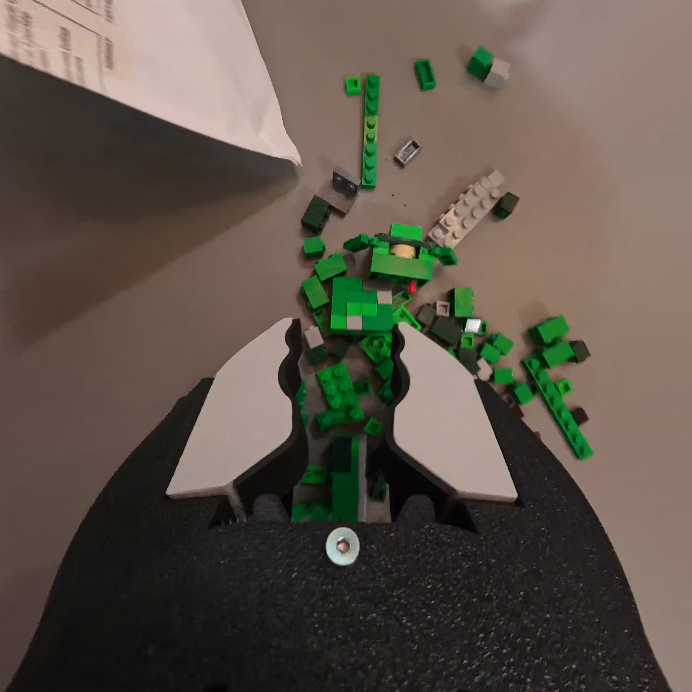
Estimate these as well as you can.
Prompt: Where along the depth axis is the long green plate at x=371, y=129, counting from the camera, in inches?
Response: about 6.5 in

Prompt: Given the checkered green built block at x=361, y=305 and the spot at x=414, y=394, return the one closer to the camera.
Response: the spot at x=414, y=394

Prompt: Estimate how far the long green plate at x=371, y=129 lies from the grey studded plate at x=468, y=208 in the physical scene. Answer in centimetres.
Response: about 7.1 cm

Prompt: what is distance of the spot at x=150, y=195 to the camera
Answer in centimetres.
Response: about 16.1 cm

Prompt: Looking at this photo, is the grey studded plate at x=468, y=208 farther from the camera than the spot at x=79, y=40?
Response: yep

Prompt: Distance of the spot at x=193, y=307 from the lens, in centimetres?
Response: about 16.0 cm

